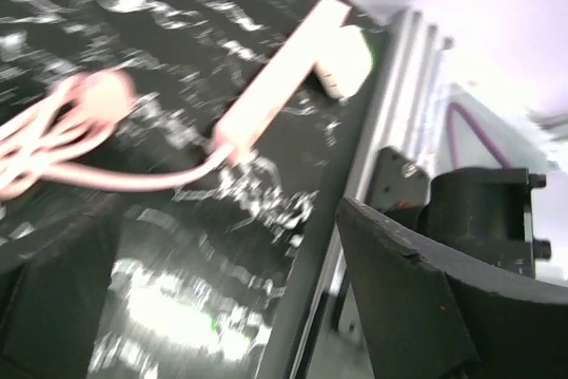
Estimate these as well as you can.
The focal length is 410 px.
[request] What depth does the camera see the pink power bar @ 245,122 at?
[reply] around 328 mm
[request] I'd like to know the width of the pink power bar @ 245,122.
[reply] around 35 mm
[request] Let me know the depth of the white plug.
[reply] around 415 mm
